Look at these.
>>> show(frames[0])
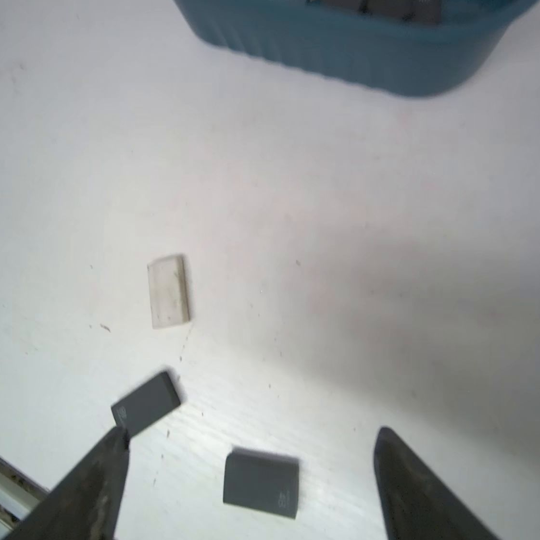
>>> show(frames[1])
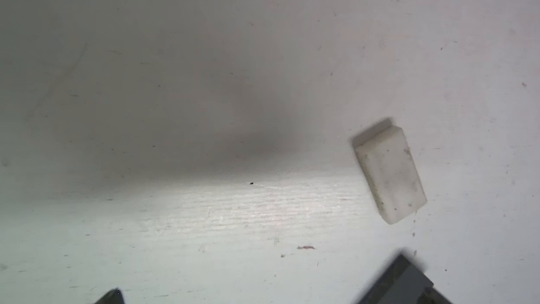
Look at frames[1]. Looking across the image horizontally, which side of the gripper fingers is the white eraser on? right
